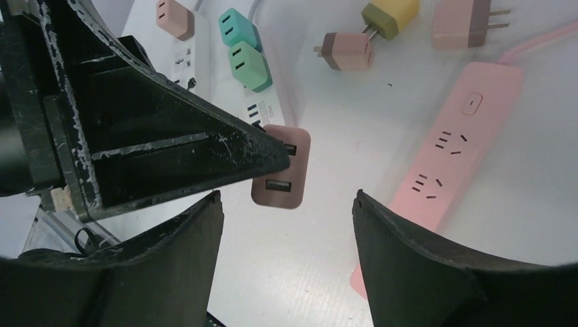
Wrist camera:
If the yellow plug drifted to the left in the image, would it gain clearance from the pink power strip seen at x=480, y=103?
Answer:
yes
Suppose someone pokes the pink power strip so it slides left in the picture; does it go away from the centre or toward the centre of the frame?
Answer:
toward the centre
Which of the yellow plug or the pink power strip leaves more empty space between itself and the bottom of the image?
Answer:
the yellow plug
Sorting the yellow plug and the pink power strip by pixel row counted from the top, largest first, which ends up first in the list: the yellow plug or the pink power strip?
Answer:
the pink power strip
